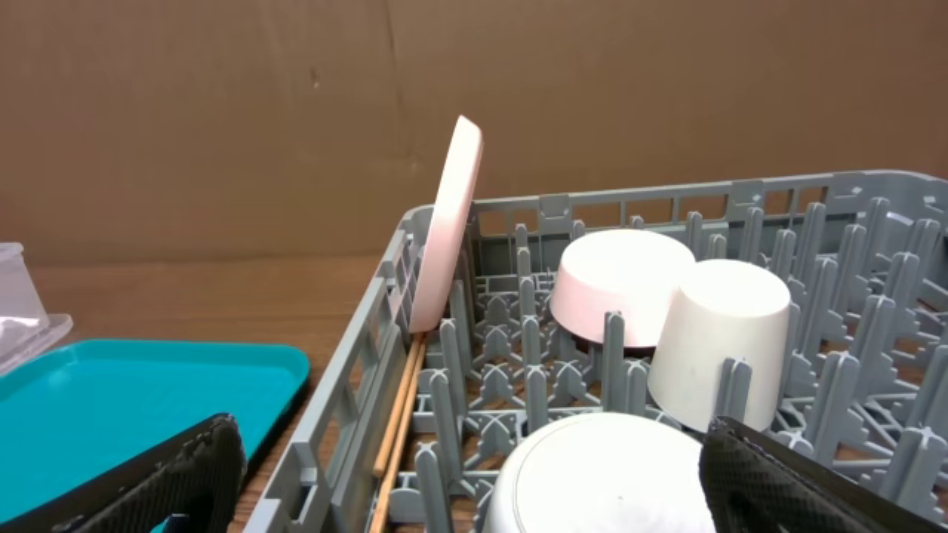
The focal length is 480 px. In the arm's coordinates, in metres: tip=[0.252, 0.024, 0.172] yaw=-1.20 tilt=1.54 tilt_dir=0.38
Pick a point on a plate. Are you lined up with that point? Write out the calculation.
Plate: at (451, 222)
Spot straight below the gripper: below the image
Error right in the image ≈ -0.018 m
Error up in the image ≈ 0.229 m
Image right, in the arm's axes = (cos(yaw), sin(yaw)) = (cos(-1.20), sin(-1.20)) = (0.362, -0.932)
Image up, in the arm's axes = (-sin(yaw), cos(yaw)) = (0.932, 0.362)
Move = error right × image right + error up × image up = -0.018 × (0.362, -0.932) + 0.229 × (0.932, 0.362) = (0.207, 0.100) m
New position = tip + move = (0.252, 0.024) + (0.207, 0.100) = (0.459, 0.124) m
Length of the move = √(0.207² + 0.100²) = 0.230 m
Lined up (within 0.02 m)? 0.230 ≥ 0.02, so no
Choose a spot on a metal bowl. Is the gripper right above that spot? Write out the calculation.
Metal bowl: at (608, 474)
Spot straight below the gripper: below the image
Error right in the image ≈ 0.045 m
Error up in the image ≈ 0.061 m
Image right, in the arm's axes = (cos(yaw), sin(yaw)) = (cos(-1.20), sin(-1.20)) = (0.362, -0.932)
Image up, in the arm's axes = (-sin(yaw), cos(yaw)) = (0.932, 0.362)
Move = error right × image right + error up × image up = 0.045 × (0.362, -0.932) + 0.061 × (0.932, 0.362) = (0.073, -0.020) m
New position = tip + move = (0.252, 0.024) + (0.073, -0.020) = (0.325, 0.004) m
Length of the move = √(0.073² + (-0.020)²) = 0.076 m
Lined up (within 0.02 m)? 0.076 ≥ 0.02, so no
